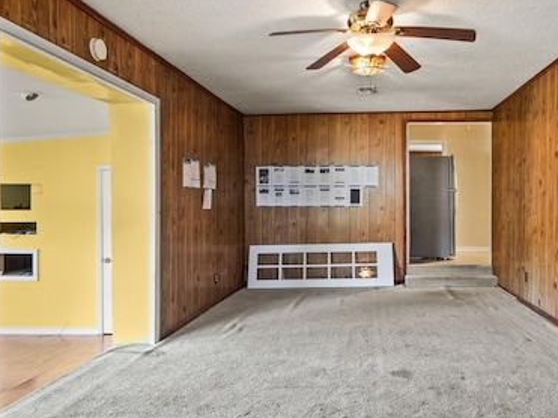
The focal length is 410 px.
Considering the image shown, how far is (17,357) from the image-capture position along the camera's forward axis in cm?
451

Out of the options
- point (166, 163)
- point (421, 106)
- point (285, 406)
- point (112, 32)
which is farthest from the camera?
point (421, 106)

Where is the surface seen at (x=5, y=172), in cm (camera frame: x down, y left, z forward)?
(-46, 329, 567)

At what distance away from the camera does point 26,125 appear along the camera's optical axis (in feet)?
17.2

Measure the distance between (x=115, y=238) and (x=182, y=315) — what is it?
929mm

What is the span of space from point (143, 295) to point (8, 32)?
6.74 ft

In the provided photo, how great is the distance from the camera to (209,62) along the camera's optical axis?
3.60 meters

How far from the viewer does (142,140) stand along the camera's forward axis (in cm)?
352

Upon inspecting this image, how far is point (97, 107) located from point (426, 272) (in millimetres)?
4282

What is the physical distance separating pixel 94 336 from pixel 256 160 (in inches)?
114

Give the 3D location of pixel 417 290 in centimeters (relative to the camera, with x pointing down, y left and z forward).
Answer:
(101, -172, 485)

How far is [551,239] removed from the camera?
3439 mm

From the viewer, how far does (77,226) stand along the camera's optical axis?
5.38m

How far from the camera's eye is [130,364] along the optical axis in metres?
3.07

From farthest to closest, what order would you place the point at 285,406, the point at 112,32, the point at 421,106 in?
the point at 421,106 > the point at 112,32 > the point at 285,406

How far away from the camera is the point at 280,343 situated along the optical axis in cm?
329

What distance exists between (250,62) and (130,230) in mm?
1704

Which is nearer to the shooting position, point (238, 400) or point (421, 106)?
point (238, 400)

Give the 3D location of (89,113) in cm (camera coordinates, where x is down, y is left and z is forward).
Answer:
(-102, 196, 475)

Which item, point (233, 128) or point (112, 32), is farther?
point (233, 128)

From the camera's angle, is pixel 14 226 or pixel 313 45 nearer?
pixel 313 45

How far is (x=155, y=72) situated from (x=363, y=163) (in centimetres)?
298

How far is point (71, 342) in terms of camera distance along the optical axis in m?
5.07
